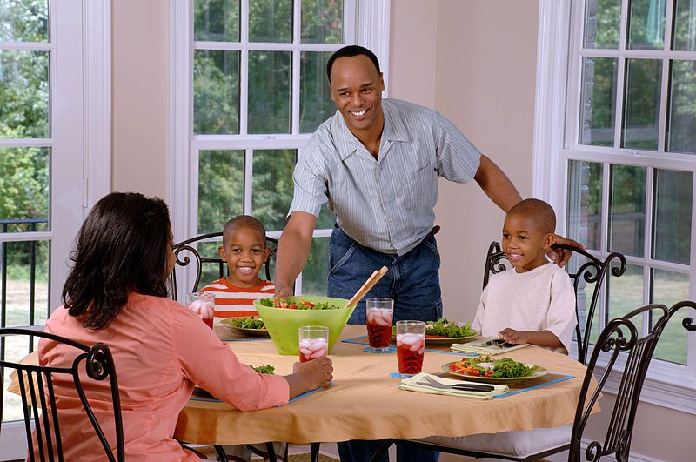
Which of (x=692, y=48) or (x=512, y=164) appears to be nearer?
(x=692, y=48)

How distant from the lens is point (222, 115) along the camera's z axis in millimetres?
7181

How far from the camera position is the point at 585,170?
675 cm

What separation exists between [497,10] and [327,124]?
1.99m

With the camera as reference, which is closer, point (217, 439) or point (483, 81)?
point (217, 439)

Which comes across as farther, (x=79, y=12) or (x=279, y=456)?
(x=79, y=12)

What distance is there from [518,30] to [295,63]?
1060 mm

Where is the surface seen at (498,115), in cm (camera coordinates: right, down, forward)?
(69, -54, 733)

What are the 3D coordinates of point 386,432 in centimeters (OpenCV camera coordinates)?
(8, 43, 340)

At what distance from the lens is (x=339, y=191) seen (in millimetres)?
5469

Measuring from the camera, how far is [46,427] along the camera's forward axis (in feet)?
11.3

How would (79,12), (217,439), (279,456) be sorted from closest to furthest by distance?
1. (217,439)
2. (279,456)
3. (79,12)

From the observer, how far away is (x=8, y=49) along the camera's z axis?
641 cm

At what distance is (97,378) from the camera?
319cm

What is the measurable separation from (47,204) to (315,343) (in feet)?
10.0

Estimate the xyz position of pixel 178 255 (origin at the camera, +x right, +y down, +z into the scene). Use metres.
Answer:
(-0.74, 0.11, 6.97)

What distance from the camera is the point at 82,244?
3440 mm

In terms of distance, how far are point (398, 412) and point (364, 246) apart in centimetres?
214

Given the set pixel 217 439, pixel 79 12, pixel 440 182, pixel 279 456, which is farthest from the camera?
pixel 440 182

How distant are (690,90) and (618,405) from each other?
2.11m

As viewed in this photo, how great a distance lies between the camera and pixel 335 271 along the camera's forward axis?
18.5 ft

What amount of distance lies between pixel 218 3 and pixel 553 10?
1.48 meters

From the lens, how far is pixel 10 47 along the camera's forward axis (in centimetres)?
640
